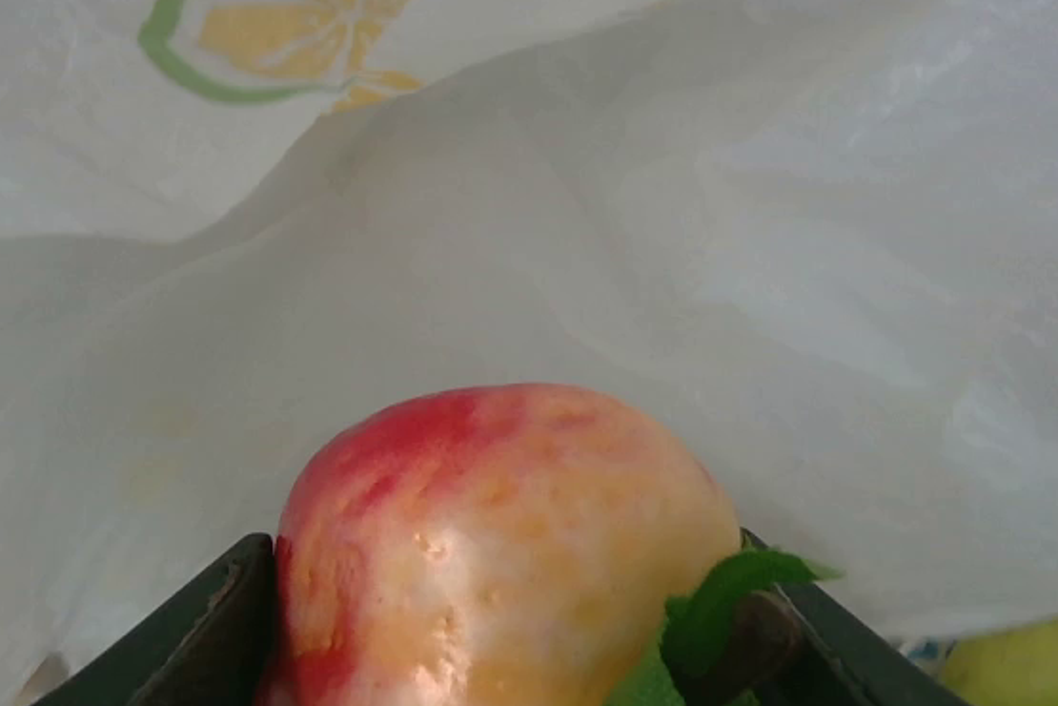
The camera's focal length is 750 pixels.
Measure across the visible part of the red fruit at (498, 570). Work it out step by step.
Physical size ~ 4.7 cm
Opposite edges: (279, 570), (706, 570)
Apparent size = 706 - 279 = 427 px
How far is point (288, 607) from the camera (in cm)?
8.2
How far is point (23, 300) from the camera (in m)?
0.249
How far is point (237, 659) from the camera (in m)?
0.078
